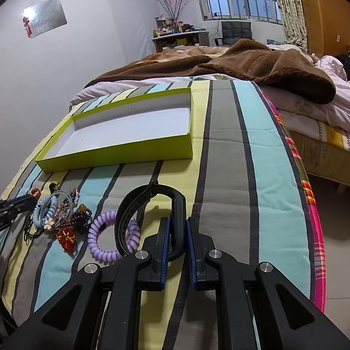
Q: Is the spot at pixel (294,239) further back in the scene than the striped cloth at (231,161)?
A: No
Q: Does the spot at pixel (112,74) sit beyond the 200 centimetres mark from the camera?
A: No
